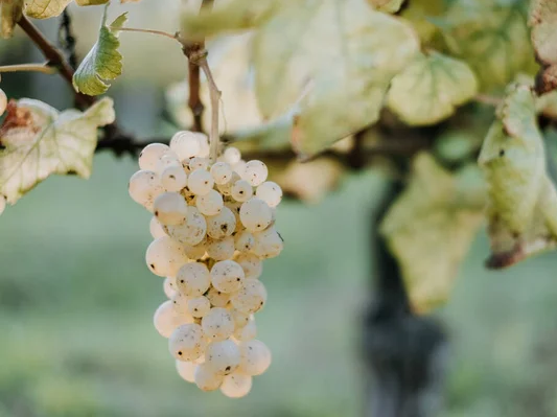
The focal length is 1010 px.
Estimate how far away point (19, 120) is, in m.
0.437
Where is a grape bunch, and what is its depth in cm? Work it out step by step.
Position in the image: (208, 256)
Edges: (193, 133), (229, 396)
Apparent size = √((229 - 193)² + (396 - 133)²) = 265 px
Physical size ≈ 11.3 cm
Distance = focal length × physical size / apparent size = 1010 × 11.3 / 265 = 43.1 cm
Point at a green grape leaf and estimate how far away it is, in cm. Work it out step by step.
Position in the image: (520, 185)
Edges: (510, 87), (527, 256)
Apparent size = √((527 - 510)² + (256 - 87)²) = 170 px
Physical size ≈ 7.4 cm
Distance = focal length × physical size / apparent size = 1010 × 7.4 / 170 = 44.0 cm
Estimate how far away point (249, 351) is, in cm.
44.6
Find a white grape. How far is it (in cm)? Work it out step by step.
Position in the image: (165, 256)
Edges: (148, 265), (183, 248)
Apparent size = √((183 - 148)² + (265 - 248)²) = 39 px
Physical size ≈ 1.6 cm
Distance = focal length × physical size / apparent size = 1010 × 1.6 / 39 = 41.4 cm
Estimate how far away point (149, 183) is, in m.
0.413
